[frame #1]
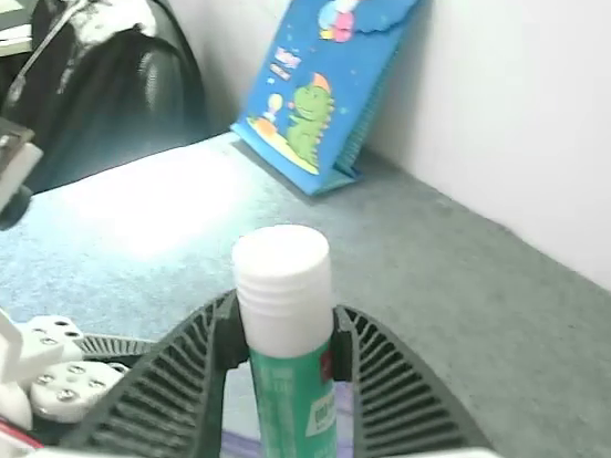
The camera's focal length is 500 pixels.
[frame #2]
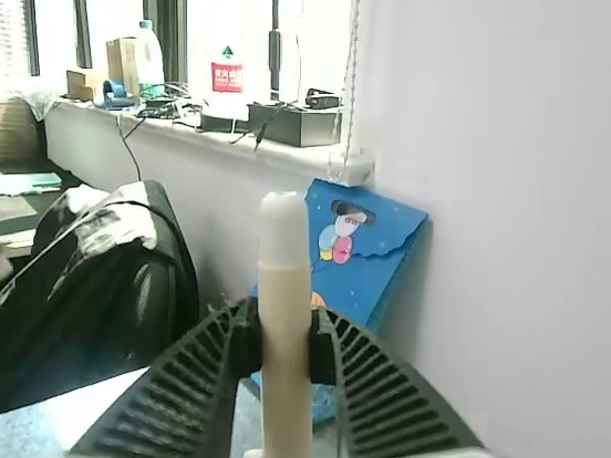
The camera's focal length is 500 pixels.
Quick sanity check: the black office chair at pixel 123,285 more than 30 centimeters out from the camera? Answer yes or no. yes
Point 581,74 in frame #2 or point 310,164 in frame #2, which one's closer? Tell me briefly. Point 581,74 in frame #2.
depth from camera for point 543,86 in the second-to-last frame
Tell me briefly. Estimated at 46.4 centimeters.
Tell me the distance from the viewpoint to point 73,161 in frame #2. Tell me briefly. Point 73,161 in frame #2 sits about 159.1 centimeters away.
